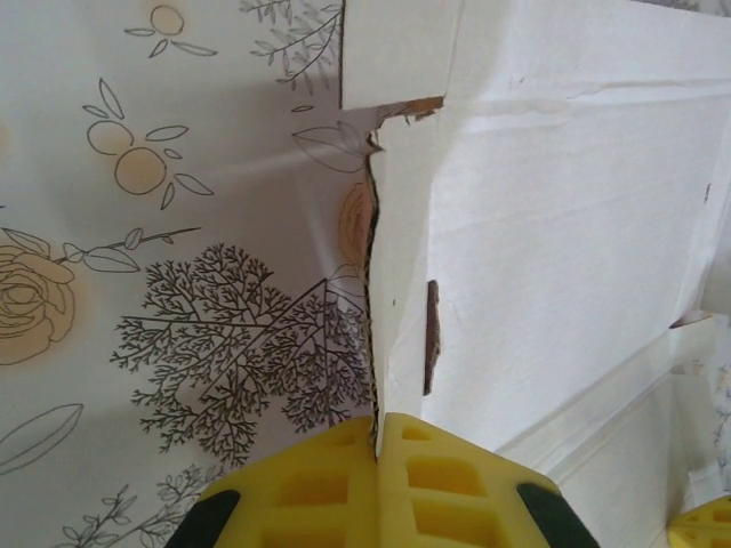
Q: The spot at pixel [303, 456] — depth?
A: Approx. 7.5 centimeters
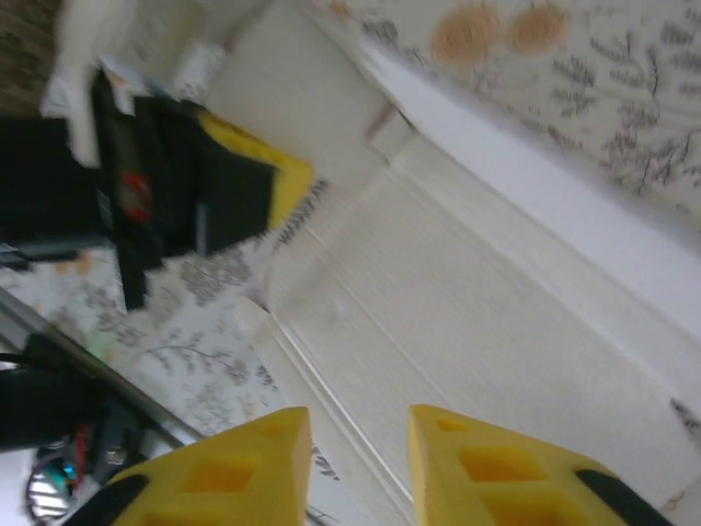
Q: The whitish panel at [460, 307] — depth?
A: Approx. 23.6 centimeters
